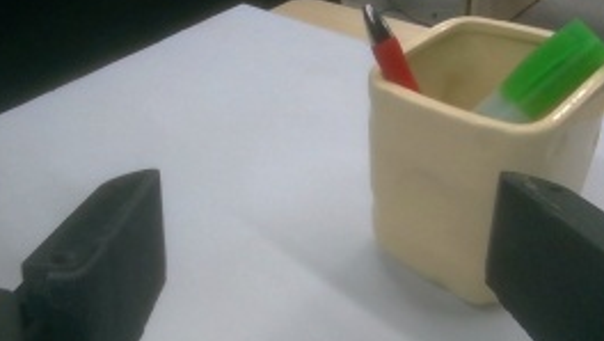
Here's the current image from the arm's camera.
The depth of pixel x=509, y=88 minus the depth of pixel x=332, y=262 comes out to -63 millimeters.
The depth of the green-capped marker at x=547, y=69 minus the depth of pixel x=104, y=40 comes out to -700 millimeters.
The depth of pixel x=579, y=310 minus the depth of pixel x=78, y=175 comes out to -291 millimeters.
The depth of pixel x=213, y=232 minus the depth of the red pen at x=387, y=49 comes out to 103 millimeters.
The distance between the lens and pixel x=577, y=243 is 77 millimeters.
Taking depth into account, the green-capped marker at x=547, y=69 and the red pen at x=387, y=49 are 67 millimeters apart.
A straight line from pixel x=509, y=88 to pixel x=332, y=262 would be 130 millimeters long.
